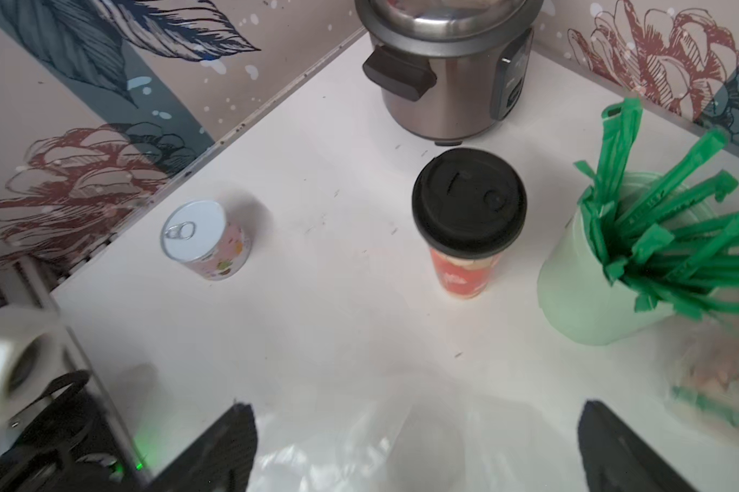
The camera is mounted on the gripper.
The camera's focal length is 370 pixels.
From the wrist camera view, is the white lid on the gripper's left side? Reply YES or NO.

YES

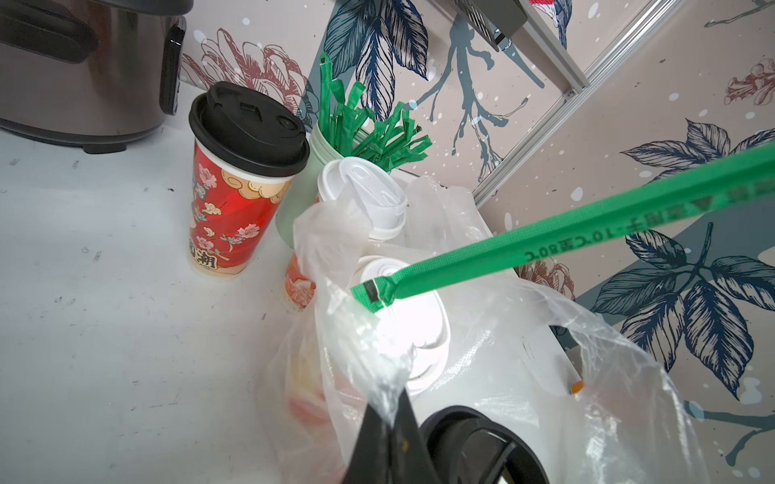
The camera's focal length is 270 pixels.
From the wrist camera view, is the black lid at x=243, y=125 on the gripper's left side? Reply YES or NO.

YES

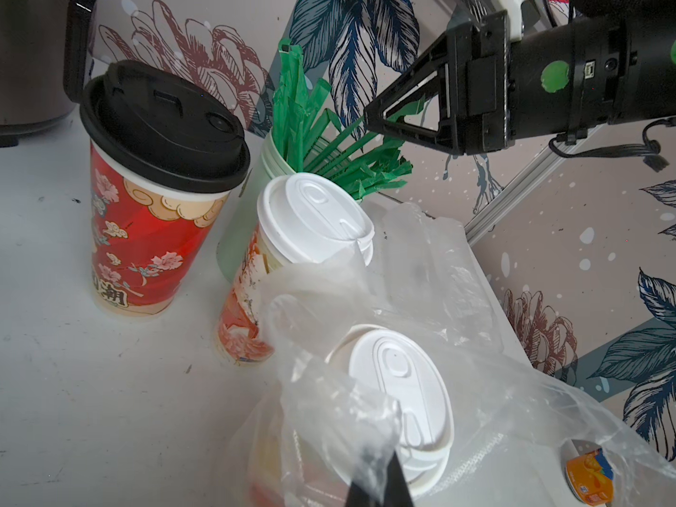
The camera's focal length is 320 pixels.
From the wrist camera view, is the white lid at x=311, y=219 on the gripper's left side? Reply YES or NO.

YES

